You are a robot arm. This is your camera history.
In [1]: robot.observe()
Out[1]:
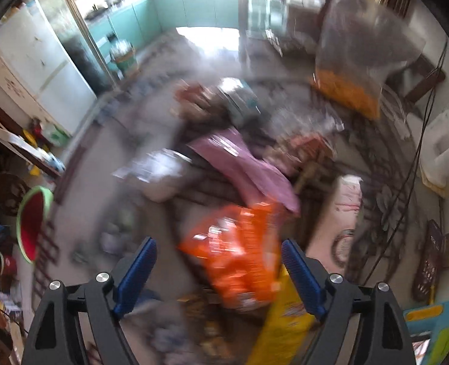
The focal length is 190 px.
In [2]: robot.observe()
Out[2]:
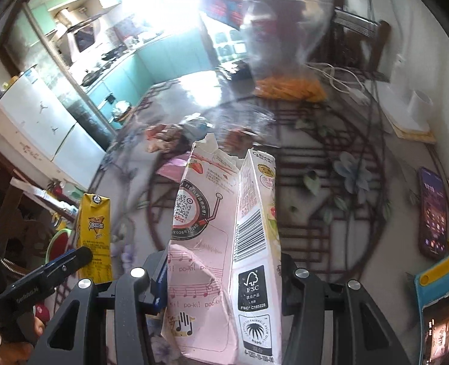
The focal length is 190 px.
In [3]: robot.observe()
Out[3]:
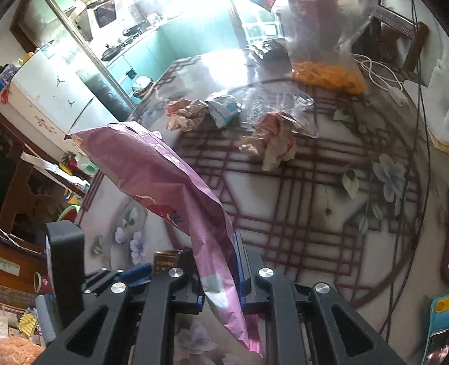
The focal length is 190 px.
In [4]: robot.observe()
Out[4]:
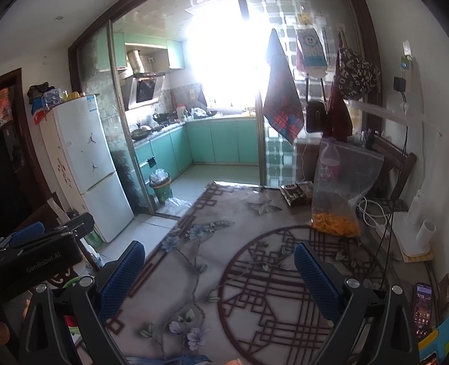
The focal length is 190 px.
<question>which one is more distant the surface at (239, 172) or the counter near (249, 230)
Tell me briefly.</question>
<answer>The surface at (239, 172), I'd say.</answer>
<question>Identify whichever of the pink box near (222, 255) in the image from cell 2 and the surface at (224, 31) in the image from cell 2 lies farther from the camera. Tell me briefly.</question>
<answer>Looks like the surface at (224, 31) in the image from cell 2.</answer>
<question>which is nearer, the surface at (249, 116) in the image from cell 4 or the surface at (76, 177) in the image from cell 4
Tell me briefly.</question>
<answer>Should be the surface at (76, 177) in the image from cell 4.</answer>
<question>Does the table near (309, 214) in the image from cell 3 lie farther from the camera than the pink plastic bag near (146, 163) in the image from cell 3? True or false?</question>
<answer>True.</answer>
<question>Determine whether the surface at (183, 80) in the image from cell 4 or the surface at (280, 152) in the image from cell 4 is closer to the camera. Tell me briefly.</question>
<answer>It's the surface at (280, 152) in the image from cell 4.</answer>
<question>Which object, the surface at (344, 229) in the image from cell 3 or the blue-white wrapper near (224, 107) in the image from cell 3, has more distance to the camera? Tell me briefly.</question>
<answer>Farther: the blue-white wrapper near (224, 107) in the image from cell 3</answer>
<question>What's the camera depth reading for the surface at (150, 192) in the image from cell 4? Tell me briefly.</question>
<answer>Roughly 2009 millimetres from the viewpoint.</answer>
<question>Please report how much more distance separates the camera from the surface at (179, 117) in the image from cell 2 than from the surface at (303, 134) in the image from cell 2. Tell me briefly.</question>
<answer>About 129 millimetres further away.</answer>
